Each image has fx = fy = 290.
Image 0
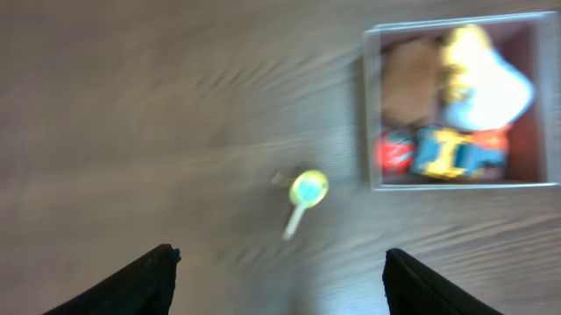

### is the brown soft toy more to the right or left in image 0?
right

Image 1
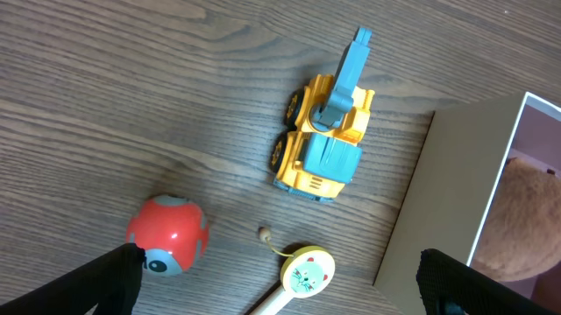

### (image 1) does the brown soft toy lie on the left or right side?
right

